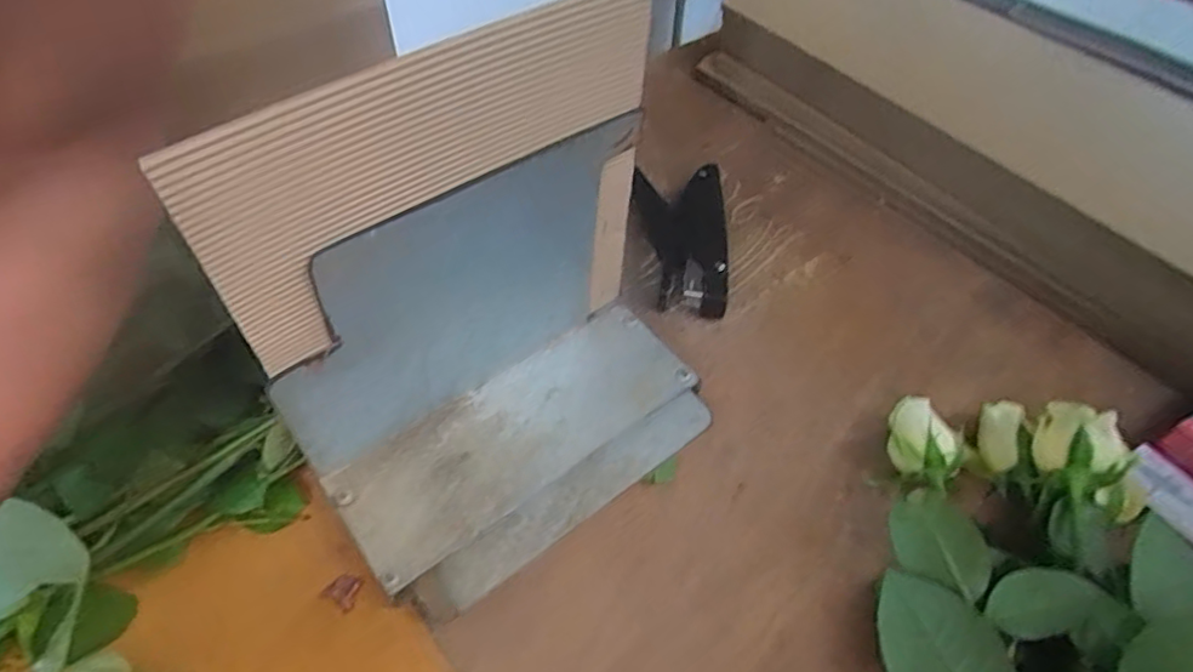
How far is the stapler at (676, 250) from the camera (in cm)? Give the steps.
Opposite edges: (702, 165), (716, 320)
Real size ≈ 12.1 cm
Apparent size = √((716 − 702)² + (320 − 165)²) = 156 px
Focal length ≈ 690 px
Distance from the camera = focal length × real size / apparent size = 690 × 12.1 / 156 = 53.5 cm
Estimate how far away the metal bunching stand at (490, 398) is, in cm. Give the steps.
Opposite edges: (269, 398), (623, 236)
Real size ≈ 20.0 cm
Apparent size = √((623 − 269)² + (398 − 236)²) = 389 px
Distance from the camera = focal length × real size / apparent size = 690 × 20.0 / 389 = 35.5 cm
